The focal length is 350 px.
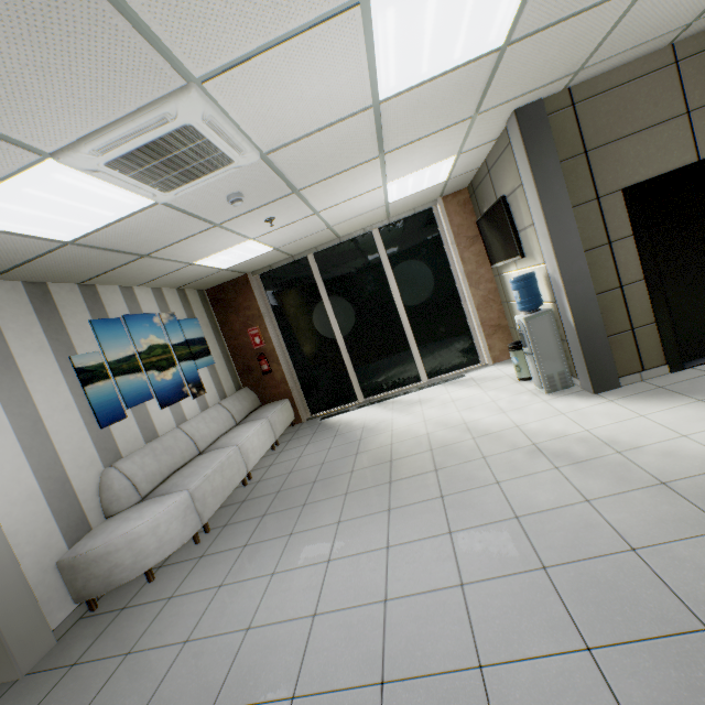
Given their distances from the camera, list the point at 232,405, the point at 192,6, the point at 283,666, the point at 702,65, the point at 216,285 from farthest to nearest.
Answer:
the point at 216,285
the point at 232,405
the point at 702,65
the point at 283,666
the point at 192,6

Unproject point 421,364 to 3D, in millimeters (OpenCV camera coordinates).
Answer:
(1395, 234, 7141)

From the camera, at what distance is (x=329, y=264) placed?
7.13 m

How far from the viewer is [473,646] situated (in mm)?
1815

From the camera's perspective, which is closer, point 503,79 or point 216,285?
point 503,79

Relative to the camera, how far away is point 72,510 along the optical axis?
351 cm

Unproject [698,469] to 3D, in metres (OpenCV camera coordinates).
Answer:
(2.41, 0.81, 2.45)

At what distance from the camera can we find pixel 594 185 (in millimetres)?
3807

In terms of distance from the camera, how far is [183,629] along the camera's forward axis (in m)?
2.66

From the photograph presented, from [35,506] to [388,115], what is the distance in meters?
4.68

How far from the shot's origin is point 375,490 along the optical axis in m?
3.68

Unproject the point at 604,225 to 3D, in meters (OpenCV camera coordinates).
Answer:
(2.75, -1.39, 3.85)

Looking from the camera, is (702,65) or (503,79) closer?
(503,79)

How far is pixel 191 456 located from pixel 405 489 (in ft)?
10.4

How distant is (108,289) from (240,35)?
4.25 metres

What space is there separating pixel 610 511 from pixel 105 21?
379 centimetres

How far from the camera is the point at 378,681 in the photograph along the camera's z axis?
181cm

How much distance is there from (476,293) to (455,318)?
622 mm

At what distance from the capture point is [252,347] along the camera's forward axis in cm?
741

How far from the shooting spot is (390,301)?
23.3 feet

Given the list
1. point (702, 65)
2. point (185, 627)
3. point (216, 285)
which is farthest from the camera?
point (216, 285)

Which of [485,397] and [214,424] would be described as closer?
[485,397]

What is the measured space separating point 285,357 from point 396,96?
547cm
